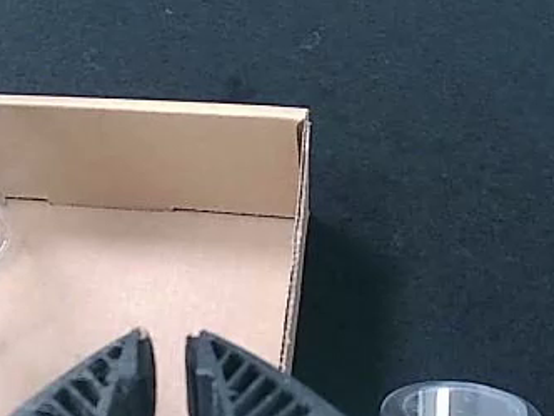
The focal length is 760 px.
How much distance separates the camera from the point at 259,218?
approx. 270 millimeters
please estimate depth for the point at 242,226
approx. 269 millimeters
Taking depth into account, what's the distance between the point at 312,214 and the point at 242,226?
approx. 26 millimeters
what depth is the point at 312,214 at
approx. 275 millimeters
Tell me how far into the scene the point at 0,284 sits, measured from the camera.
approx. 257 millimeters
